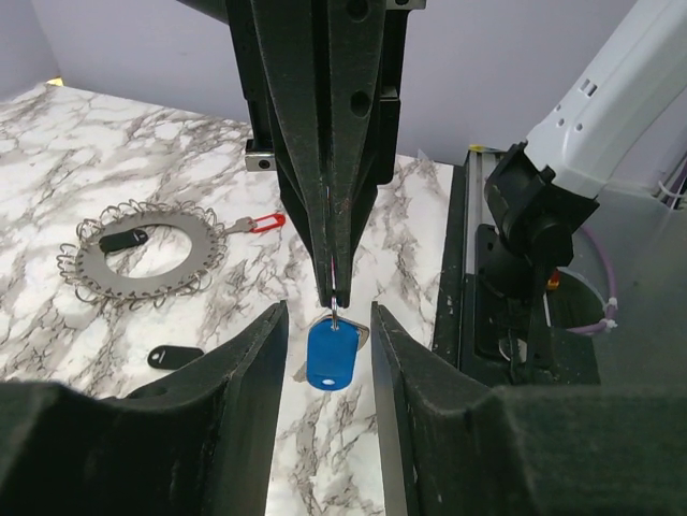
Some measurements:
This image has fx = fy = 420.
Query: Listing them left to right as the camera sees them, which should I name first, the blue key at [333, 348] or the black tag at [115, 242]?
Result: the black tag
Query: Going straight to the blue key at [333, 348] from the black tag at [115, 242], does the wrist move toward the image's right or left side?
Result: right
Query: If the picture were flipped upside down, would the black tag at [115, 242] be above the blue key at [333, 348]?
Result: no
